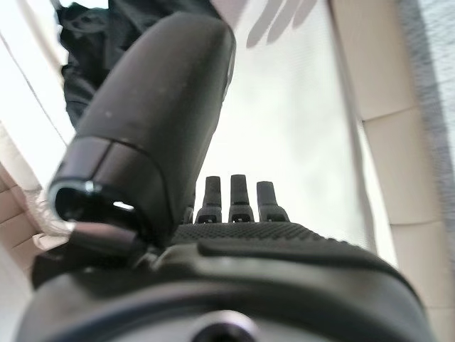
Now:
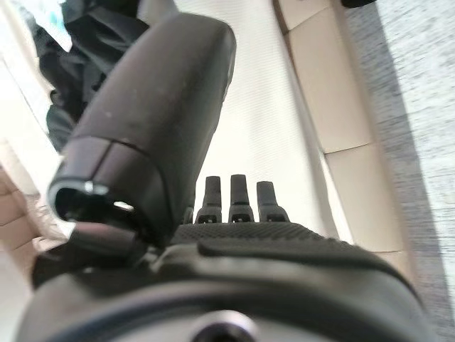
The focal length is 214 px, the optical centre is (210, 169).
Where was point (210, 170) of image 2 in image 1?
[245, 143]
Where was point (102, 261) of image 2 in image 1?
on the gripper
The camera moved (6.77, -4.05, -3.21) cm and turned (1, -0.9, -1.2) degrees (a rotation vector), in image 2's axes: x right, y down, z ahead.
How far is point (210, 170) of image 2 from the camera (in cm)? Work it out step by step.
In image 1: (245, 143)
Lens distortion: small
Without the rotation = (245, 143) rotated by (-1, 0.9, 1.2) degrees = (249, 147)
Parallax in x = 249 - 210 = 39 px
Pixels from centre = 249 - 210 = 39 px
Depth = (focal length * move right - pixels from centre * move ahead) / parallax = (214 * 6.77 - 39 * (-3.21)) / 39 = (1448.78 - (-125.19)) / 39 = 1573.97 / 39 = 40.4 cm
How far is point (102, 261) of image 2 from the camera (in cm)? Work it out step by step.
In image 1: it moves with the camera, so can't triangulate
Estimated depth: about 5.0 cm
